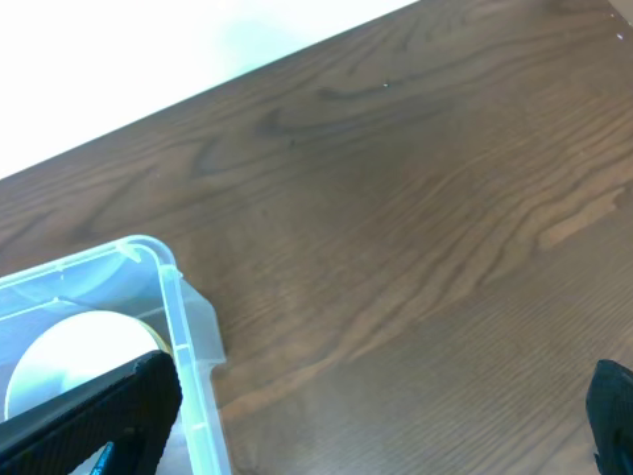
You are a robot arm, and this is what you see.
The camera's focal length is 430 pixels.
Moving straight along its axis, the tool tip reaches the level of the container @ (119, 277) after 20cm.
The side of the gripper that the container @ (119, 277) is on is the left.
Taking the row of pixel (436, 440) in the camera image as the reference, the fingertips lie above it.
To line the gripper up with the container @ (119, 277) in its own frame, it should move 20cm to the left and 9cm down.
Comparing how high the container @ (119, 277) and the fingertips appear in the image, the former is higher.
